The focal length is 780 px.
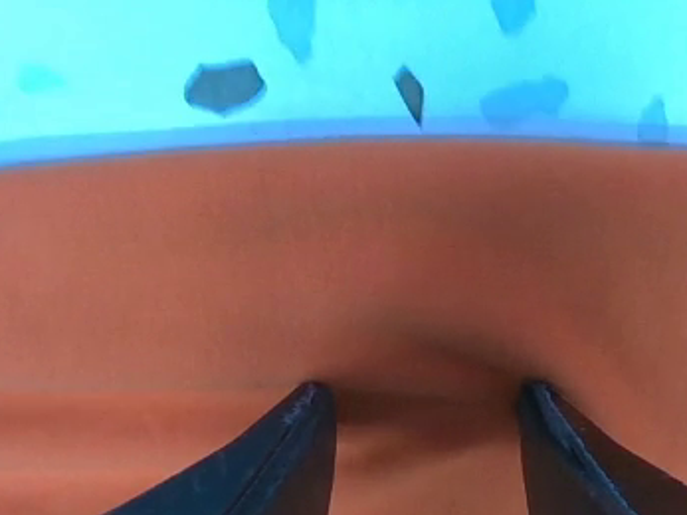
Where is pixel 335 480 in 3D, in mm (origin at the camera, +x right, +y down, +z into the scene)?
(-1, 44, 153)

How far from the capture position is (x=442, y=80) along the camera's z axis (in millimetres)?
127

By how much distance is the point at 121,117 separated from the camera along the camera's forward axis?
5.51 inches

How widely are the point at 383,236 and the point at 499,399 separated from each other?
3.8 cm

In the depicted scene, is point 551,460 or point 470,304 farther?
point 470,304

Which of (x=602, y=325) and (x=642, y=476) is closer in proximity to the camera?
(x=642, y=476)

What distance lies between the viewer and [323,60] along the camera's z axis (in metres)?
0.129

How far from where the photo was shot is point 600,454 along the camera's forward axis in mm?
99

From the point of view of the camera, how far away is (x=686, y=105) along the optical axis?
12.1 cm

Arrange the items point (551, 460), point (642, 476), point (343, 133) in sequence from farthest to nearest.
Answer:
point (343, 133) → point (551, 460) → point (642, 476)

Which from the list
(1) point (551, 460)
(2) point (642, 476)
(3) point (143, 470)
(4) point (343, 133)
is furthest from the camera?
(3) point (143, 470)

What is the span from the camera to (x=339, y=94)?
5.15 inches

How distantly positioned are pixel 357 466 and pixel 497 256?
0.051 m

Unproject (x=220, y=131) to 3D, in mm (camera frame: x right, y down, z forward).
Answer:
(-20, -21, 137)

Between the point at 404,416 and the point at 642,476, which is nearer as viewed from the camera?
the point at 642,476

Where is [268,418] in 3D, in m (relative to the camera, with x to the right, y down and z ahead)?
(-0.011, 0.025, 0.121)

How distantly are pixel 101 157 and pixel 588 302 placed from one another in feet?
0.292

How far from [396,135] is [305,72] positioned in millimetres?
18

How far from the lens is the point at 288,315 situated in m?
0.141

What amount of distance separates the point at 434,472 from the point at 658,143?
7.4 cm

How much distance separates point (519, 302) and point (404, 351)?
2.3cm

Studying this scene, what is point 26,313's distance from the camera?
14.8cm

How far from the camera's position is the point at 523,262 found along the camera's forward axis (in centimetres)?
13.2
